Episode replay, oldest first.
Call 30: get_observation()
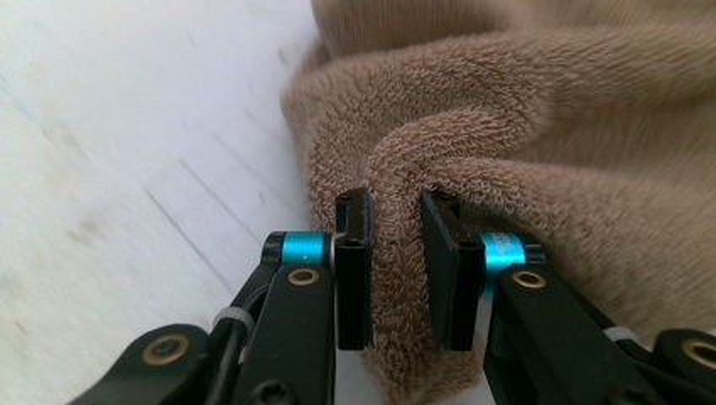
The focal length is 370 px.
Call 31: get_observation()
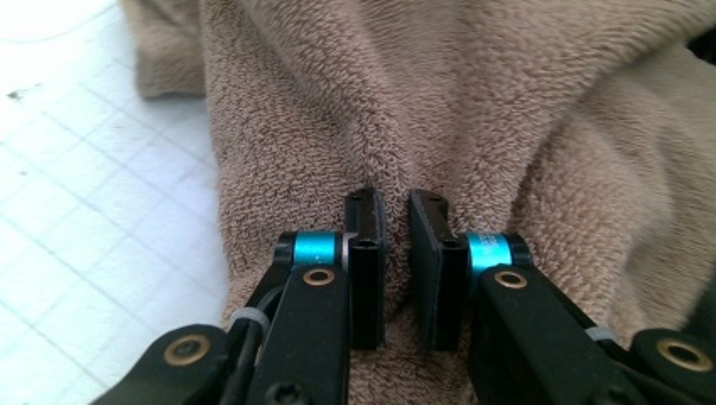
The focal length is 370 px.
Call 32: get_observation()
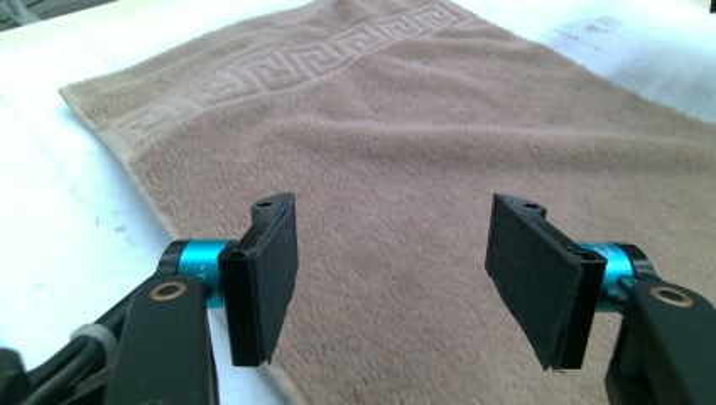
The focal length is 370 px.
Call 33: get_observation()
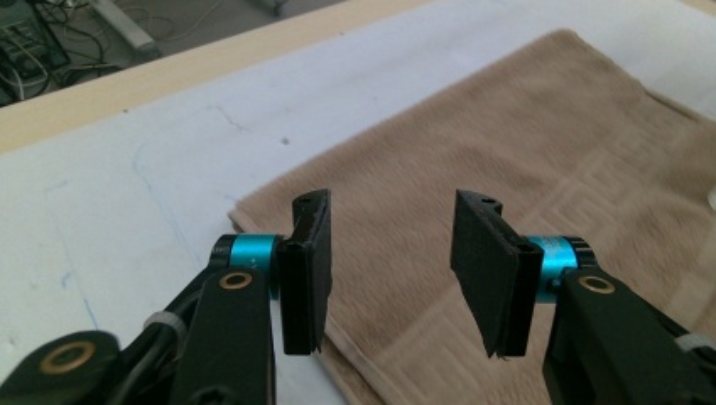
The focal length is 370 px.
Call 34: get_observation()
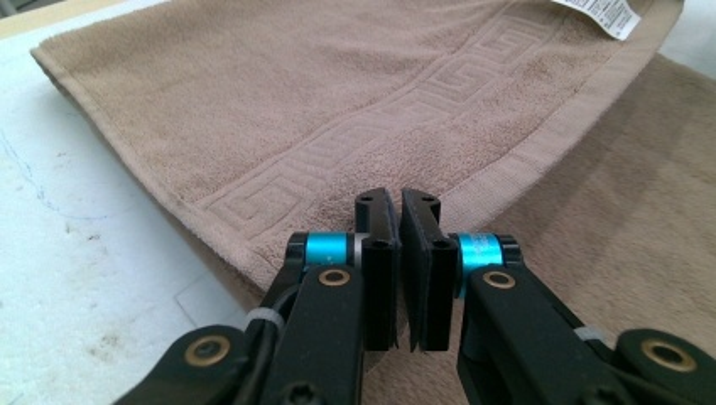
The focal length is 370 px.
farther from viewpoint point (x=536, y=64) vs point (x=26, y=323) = point (x=536, y=64)
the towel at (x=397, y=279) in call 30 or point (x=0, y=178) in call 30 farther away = point (x=0, y=178) in call 30
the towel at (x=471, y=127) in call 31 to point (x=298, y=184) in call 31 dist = 56 mm
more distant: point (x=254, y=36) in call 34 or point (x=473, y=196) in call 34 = point (x=254, y=36) in call 34
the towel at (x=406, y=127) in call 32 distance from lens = 256 mm
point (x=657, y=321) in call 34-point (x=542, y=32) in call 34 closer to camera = point (x=657, y=321) in call 34
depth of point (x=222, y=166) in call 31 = 126 mm
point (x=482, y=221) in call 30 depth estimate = 101 mm
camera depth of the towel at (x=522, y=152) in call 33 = 269 mm
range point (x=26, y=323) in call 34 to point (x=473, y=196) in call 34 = 193 mm
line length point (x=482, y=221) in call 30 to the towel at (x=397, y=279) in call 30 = 28 mm
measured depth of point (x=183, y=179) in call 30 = 165 mm
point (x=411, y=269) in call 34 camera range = 90 mm
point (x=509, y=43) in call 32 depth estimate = 338 mm
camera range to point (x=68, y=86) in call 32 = 258 mm
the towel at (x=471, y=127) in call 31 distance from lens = 112 mm
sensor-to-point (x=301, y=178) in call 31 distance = 114 mm
